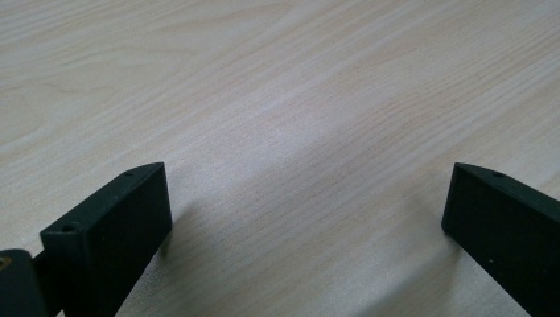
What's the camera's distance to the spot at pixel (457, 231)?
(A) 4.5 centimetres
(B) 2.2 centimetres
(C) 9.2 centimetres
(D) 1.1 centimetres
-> C
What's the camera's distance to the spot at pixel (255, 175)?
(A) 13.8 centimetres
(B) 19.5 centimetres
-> A
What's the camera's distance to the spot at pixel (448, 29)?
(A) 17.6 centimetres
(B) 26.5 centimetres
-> A
